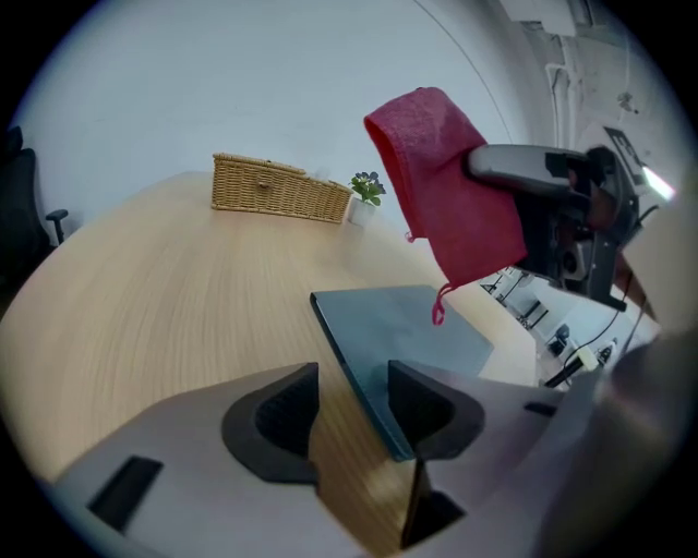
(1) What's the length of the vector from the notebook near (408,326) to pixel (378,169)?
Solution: 0.986 m
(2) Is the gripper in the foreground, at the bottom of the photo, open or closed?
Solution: The gripper in the foreground is open.
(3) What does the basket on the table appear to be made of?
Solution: Woven wicker or a similar material.
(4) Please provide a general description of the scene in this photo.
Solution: A light wooden table stands before a pale wall, with a wicker basket and a small potted plant towards its far side and a flat, dark bluish-green item nearer the camera. On the right, a robotic gripper holds a red cloth item above the table. Part of a black chair is visible on the left, and the jaws of another gripper appear in the foreground.
